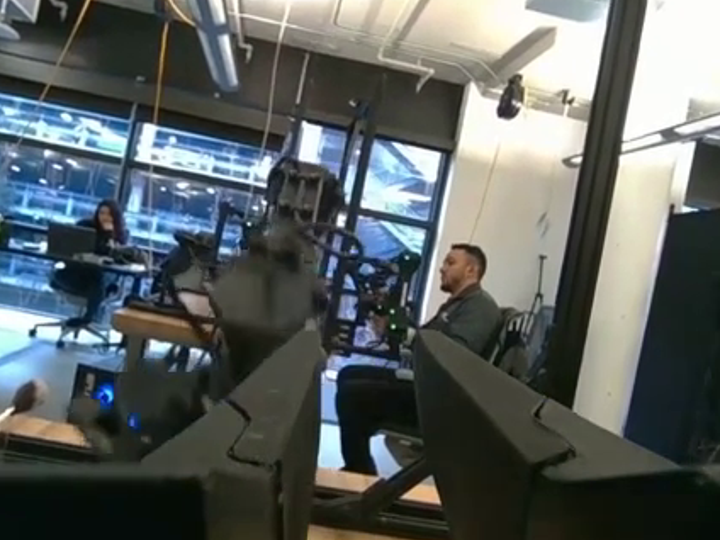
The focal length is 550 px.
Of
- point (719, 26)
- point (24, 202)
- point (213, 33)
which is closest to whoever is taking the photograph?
point (719, 26)

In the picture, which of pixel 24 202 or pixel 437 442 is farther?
pixel 24 202

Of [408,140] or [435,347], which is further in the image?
[408,140]

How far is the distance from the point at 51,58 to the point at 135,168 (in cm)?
110.9

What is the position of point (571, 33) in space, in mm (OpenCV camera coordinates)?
(1414, -1595, 3761)

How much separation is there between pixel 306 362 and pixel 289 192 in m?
0.462

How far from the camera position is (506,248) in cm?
442.3

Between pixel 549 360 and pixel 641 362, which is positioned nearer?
pixel 549 360

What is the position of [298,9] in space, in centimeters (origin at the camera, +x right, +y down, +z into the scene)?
(-47.3, -196.6, 407.9)

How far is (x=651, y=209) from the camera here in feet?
12.746

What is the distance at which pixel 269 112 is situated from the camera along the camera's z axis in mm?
4505

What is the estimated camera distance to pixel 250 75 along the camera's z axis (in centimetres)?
451.3

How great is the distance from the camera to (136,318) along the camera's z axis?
1833 mm

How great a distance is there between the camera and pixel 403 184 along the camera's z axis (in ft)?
15.204

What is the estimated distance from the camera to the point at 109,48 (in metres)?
4.294

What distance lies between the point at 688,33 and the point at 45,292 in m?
4.627

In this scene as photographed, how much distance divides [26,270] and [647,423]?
4.172 metres

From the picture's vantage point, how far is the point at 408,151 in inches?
183.05

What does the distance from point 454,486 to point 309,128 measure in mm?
4661

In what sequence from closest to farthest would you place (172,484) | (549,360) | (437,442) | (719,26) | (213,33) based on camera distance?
1. (172,484)
2. (437,442)
3. (549,360)
4. (719,26)
5. (213,33)

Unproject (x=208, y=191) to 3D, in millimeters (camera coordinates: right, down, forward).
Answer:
(-1252, -648, 4426)

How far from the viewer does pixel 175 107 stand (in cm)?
439.8

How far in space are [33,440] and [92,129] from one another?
422.3 centimetres
